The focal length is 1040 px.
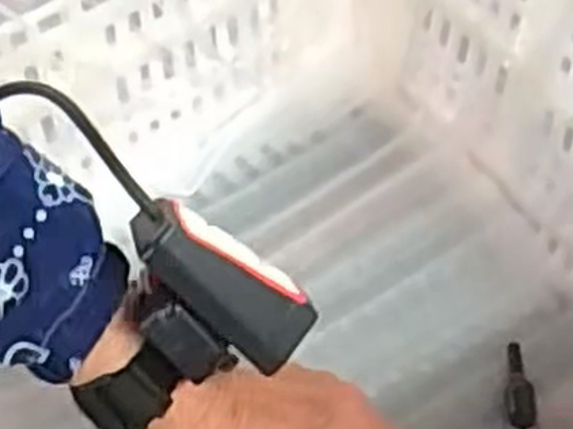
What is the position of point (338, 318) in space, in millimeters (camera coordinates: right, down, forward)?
(25, 51, 509)

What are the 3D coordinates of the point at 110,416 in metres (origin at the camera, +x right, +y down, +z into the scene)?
(-0.064, 0.073, 0.371)

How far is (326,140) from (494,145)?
99 mm

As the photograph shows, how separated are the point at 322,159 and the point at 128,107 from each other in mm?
118

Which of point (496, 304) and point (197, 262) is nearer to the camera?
point (197, 262)

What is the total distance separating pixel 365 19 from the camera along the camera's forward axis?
1.826ft

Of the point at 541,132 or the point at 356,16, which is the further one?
the point at 356,16

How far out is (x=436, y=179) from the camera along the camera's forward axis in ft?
1.765

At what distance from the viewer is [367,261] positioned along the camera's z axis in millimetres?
523

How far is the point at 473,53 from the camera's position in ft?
1.649

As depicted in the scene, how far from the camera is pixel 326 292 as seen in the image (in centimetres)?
51.8

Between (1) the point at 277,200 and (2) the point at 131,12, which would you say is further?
(1) the point at 277,200

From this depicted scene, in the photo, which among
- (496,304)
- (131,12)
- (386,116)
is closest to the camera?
(131,12)

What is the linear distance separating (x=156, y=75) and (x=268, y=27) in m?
0.061

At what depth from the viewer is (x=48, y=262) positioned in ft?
1.126

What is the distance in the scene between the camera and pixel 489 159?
535 mm

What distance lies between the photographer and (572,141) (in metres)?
0.471

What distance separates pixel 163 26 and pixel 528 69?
16.7cm

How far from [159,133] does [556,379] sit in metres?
0.233

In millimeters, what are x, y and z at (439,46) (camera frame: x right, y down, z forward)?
(75, -82, 523)

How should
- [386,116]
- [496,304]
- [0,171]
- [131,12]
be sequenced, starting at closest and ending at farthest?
[0,171]
[131,12]
[496,304]
[386,116]

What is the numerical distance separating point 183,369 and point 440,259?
199 millimetres

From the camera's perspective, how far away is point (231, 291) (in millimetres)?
361
